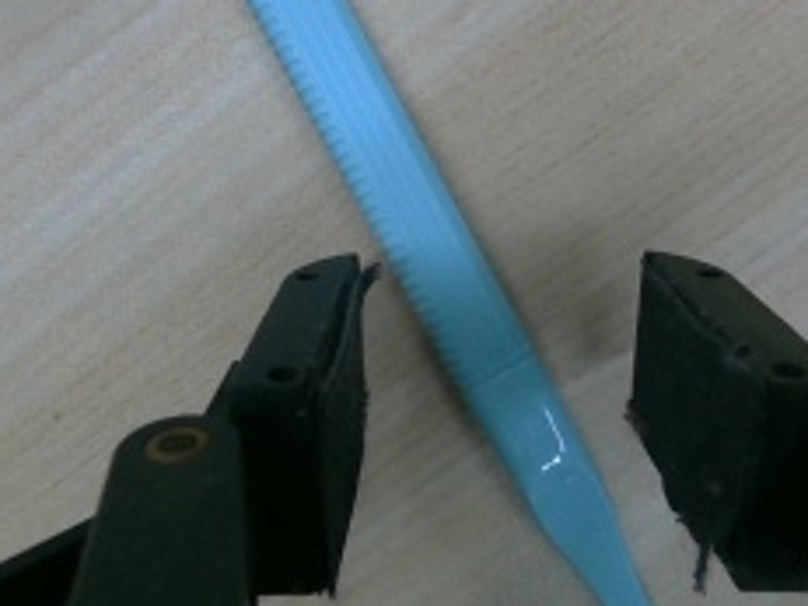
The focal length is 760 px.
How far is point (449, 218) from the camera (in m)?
0.11
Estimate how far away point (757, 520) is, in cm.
7.1
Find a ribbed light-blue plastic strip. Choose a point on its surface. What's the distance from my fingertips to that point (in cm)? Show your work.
Where the fingertips would meet: at (505, 310), depth: about 11.4 cm
Ribbed light-blue plastic strip: at (519, 390), depth: about 11.7 cm
Forward = object depth - fingertip depth = 11.7 - 11.4 = 0.3 cm
Right of the fingertips: about 0.3 cm
Down from the fingertips: about 1.2 cm
Distance = sqrt(forward^2 + right^2 + down^2) = sqrt(0.3^2 + 0.3^2 + 1.2^2) = 1.3 cm
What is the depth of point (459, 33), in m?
0.11
